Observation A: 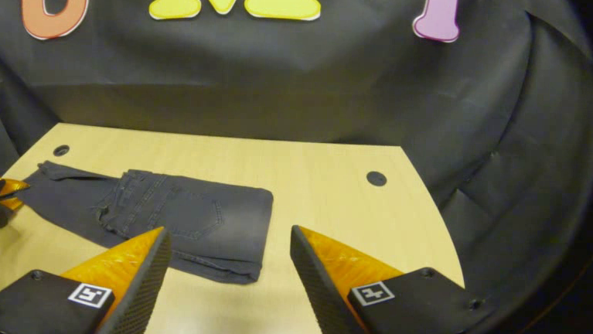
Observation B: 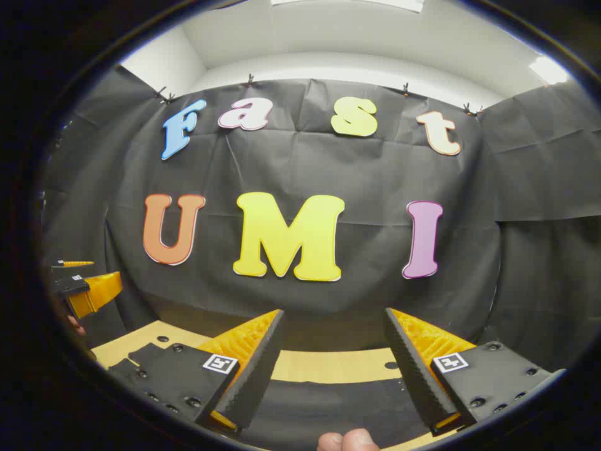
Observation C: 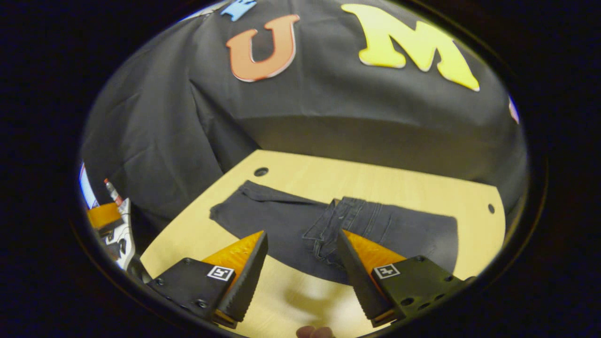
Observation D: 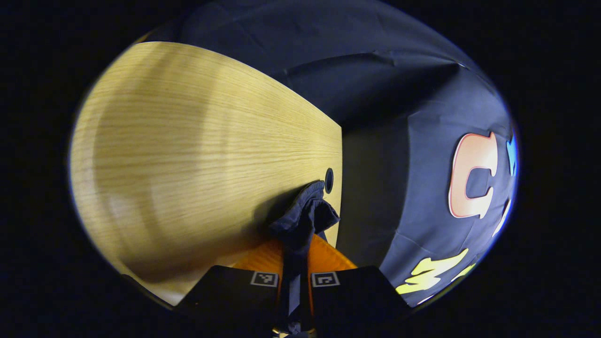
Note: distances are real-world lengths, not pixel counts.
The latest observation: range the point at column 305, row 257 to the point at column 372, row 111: 422 mm
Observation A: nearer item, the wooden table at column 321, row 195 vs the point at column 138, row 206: the point at column 138, row 206
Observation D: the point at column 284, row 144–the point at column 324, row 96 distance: 369 mm
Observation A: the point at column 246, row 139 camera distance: 671 mm
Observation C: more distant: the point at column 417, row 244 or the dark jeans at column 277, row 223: the dark jeans at column 277, row 223
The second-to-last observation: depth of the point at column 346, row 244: 118 mm
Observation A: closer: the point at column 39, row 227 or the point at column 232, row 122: the point at column 39, row 227
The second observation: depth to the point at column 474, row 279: 557 mm
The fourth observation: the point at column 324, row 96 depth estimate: 424 mm
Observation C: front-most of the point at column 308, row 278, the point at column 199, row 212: the point at column 308, row 278
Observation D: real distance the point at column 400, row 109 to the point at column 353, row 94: 149 mm
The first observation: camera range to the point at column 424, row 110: 632 mm
